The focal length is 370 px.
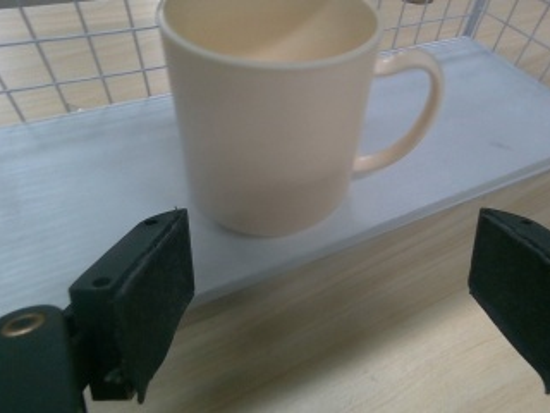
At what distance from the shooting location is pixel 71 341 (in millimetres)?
62

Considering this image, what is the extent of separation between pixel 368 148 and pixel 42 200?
0.182m

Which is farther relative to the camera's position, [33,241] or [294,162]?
[33,241]

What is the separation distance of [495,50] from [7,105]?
41.5 centimetres

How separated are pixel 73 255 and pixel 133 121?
98mm

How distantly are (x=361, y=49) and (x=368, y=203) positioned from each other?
0.312ft

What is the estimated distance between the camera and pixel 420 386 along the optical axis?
155mm

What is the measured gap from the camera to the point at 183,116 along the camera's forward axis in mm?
147

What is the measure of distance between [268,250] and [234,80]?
0.284 feet

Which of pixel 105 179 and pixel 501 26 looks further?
pixel 501 26

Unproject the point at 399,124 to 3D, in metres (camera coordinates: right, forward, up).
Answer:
(0.083, 0.245, 0.054)

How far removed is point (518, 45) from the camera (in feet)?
1.178

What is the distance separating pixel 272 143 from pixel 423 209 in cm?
10.8

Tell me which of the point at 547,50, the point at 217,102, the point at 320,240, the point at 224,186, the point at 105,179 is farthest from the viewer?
the point at 547,50

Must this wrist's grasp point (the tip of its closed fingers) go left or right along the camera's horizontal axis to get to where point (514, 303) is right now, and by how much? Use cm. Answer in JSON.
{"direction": "right", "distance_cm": 3.8}

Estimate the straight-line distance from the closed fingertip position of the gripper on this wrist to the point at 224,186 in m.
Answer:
0.062

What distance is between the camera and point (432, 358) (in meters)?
0.163

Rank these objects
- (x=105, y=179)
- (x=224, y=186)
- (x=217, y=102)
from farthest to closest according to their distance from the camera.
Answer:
(x=105, y=179), (x=224, y=186), (x=217, y=102)

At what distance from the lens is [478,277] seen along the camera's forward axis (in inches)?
3.64

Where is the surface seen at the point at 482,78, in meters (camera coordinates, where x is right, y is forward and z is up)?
(0.166, 0.289, 0.102)

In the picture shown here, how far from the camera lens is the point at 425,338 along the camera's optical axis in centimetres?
16.9

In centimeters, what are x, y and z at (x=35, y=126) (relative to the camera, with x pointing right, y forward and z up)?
(-14.3, 23.0, 4.8)

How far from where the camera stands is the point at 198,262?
0.570ft

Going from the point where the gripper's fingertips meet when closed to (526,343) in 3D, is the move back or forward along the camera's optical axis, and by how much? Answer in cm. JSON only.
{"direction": "back", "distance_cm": 3.7}

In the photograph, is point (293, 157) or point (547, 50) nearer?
point (293, 157)

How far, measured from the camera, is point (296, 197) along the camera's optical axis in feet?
0.537

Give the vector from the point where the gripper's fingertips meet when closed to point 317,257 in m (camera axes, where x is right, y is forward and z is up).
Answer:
(0.006, 0.074, -0.018)
